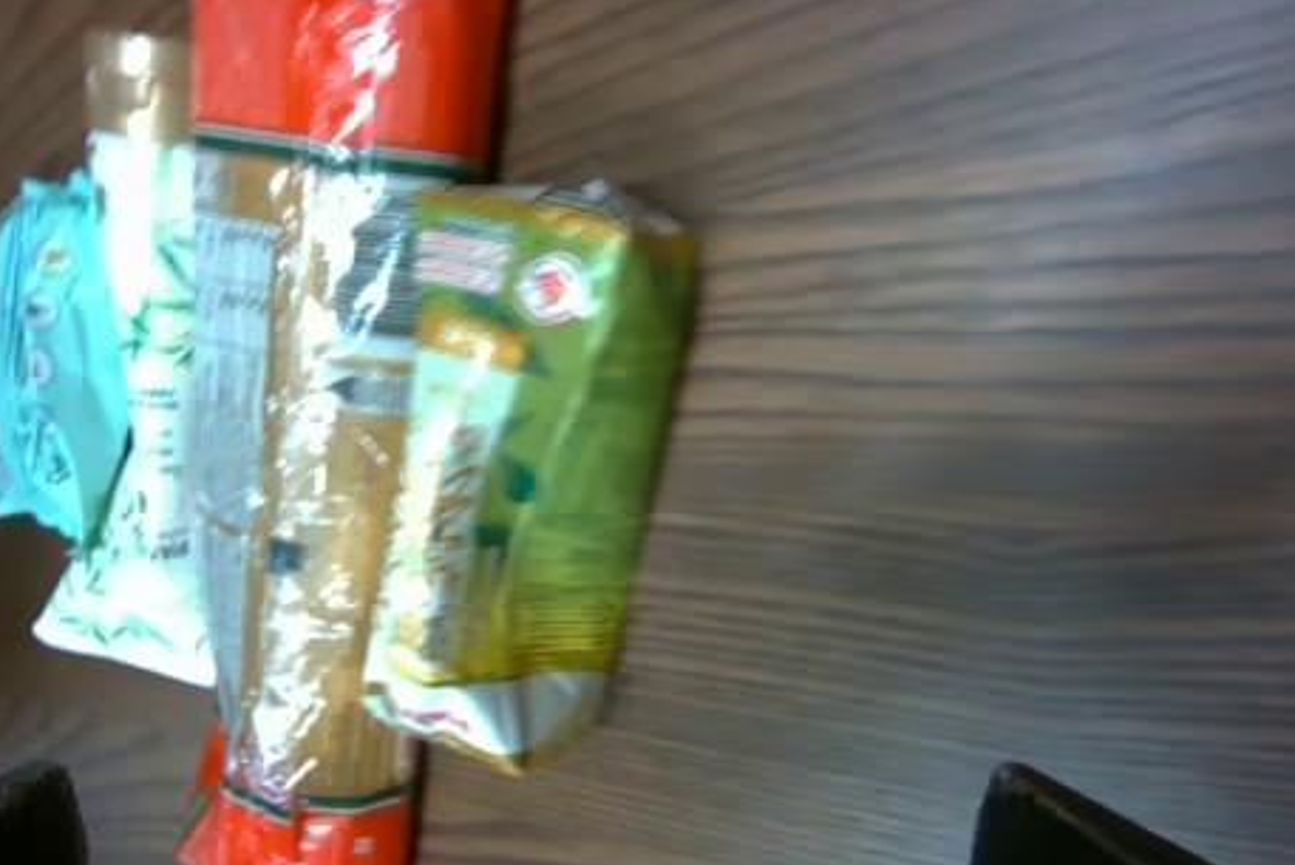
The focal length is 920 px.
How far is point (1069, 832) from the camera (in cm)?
7.9
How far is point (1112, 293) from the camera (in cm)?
16.9
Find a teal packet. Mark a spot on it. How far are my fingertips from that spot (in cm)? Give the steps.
Where the fingertips would meet: pixel (524, 812), depth ~ 9.5 cm
Teal packet: pixel (55, 375), depth ~ 29.5 cm
Ahead = object depth - fingertip depth = 29.5 - 9.5 = 20.0 cm
Right of the fingertips ~ -15.2 cm
Down from the fingertips ~ -6.7 cm
Straight-line distance = sqrt(ahead**2 + right**2 + down**2) = sqrt(20.0**2 + (-15.2)**2 + (-6.7)**2) = 26.0 cm
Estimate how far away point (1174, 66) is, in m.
0.158
